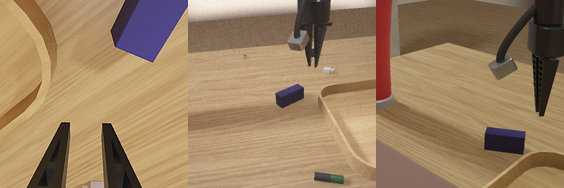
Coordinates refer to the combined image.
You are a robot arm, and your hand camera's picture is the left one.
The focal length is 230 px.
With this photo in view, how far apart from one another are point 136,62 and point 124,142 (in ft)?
0.281

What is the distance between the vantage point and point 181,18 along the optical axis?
0.172m

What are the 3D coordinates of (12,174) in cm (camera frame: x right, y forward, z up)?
(-9.1, 25.6, -9.0)

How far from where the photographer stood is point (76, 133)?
0.745ft

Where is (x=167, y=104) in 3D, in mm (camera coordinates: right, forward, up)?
(66, 211, -10)

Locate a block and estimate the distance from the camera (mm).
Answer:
(153,11), 133 mm

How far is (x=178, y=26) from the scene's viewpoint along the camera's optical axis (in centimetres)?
17.5

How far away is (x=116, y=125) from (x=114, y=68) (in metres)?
0.060

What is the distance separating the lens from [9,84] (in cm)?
19.5

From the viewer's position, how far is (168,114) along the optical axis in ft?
0.711

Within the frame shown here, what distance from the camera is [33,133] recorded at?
0.743 ft

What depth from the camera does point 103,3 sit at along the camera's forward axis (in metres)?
0.165

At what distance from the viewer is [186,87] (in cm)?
20.2
